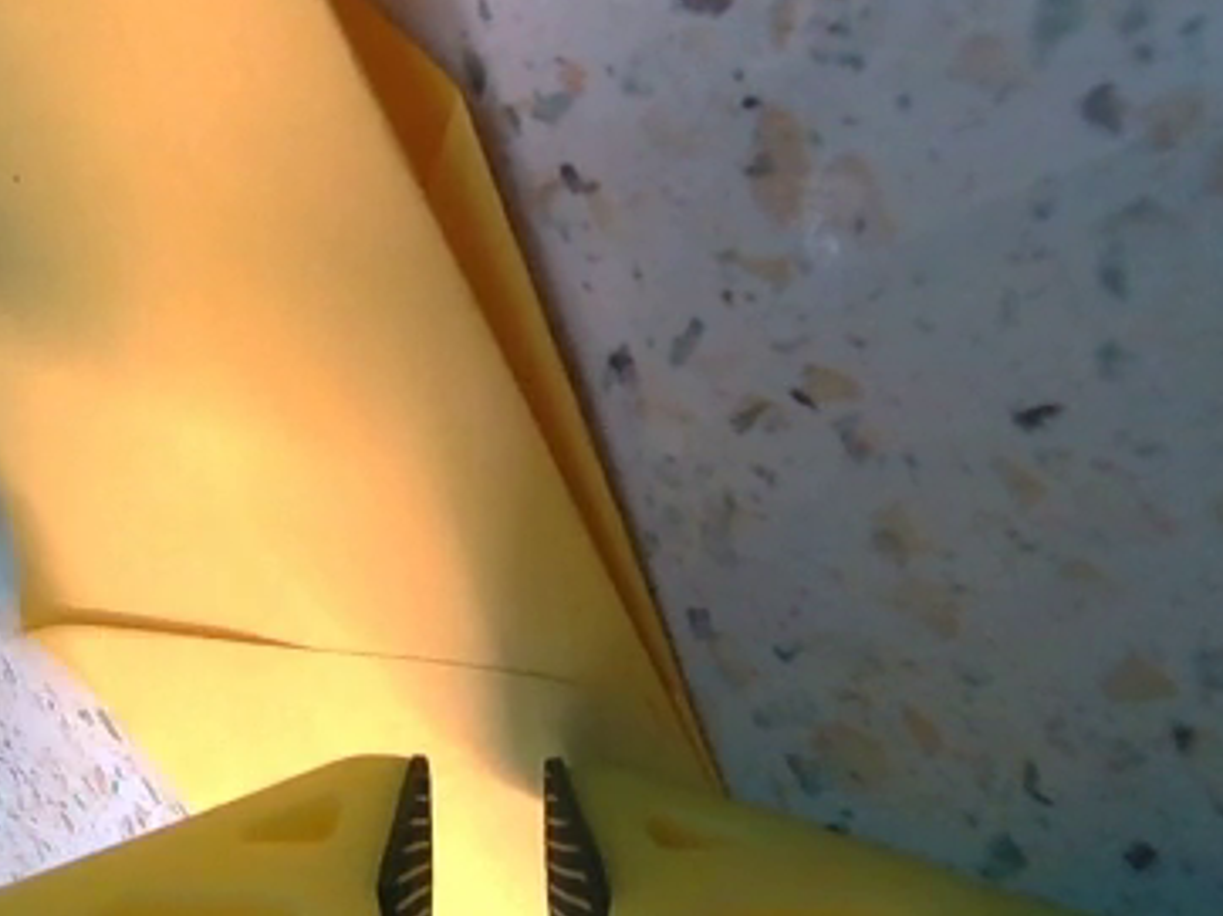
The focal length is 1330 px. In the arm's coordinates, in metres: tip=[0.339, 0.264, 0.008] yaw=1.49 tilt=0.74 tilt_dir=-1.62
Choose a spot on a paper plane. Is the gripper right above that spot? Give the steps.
Paper plane: at (106, 251)
Going straight down, the gripper lands at: (528, 792)
Offset right in the image: about -0.045 m
Offset up in the image: about 0.030 m
Image right, in the arm's axes = (cos(yaw), sin(yaw)) = (cos(1.49), sin(1.49)) = (0.081, 0.997)
Image up, in the arm's axes = (-sin(yaw), cos(yaw)) = (-0.997, 0.081)
Move = offset right * image right + offset up * image up = -0.045 * (0.081, 0.997) + 0.030 * (-0.997, 0.081) = (-0.034, -0.042) m
New position = tip + move = (0.339, 0.264) + (-0.034, -0.042) = (0.305, 0.222) m
Length of the move = sqrt((-0.034)^2 + (-0.042)^2) = 0.054 m
Lined up (within 0.02 m)? 0.054 >= 0.02, so no
